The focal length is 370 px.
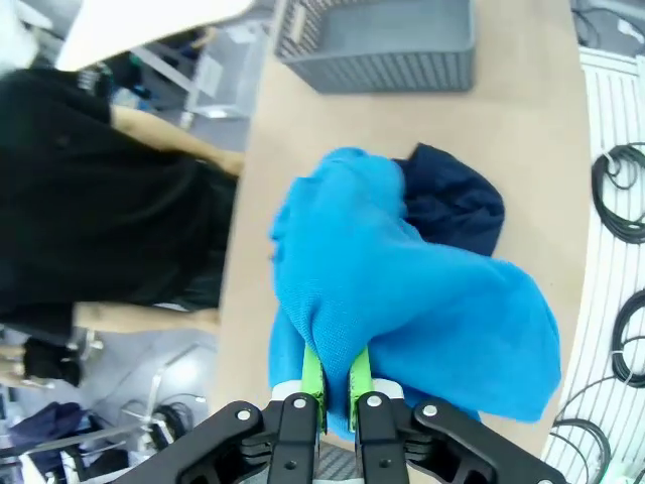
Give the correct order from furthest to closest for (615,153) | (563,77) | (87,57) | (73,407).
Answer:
(73,407) → (87,57) → (615,153) → (563,77)

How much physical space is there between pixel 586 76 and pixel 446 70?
37.1cm

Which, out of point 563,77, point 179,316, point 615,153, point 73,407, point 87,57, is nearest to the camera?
point 563,77

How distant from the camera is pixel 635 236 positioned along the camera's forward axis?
487mm

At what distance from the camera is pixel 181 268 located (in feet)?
2.27

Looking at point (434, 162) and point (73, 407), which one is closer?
point (434, 162)

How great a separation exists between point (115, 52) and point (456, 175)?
1.17 m

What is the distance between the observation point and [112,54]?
99.8 cm

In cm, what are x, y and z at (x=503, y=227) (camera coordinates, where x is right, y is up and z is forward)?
(25.5, 2.3, 47.6)

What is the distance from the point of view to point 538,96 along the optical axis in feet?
1.52

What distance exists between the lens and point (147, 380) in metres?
1.94

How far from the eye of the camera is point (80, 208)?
19.80 inches

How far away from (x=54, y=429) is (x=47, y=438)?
0.10 metres

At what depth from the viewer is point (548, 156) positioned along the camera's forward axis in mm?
453

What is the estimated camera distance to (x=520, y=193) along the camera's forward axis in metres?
0.47

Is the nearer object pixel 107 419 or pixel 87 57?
pixel 87 57

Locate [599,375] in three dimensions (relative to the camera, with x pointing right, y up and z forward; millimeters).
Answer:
(496, -238, 492)

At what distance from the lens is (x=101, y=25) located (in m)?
1.08

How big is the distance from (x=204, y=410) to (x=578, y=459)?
175.2cm

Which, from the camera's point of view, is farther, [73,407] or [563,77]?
[73,407]

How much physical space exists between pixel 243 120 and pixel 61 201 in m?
1.50

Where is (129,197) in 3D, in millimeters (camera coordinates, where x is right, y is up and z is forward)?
(-341, 81, 578)

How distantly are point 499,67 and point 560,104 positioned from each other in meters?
0.12
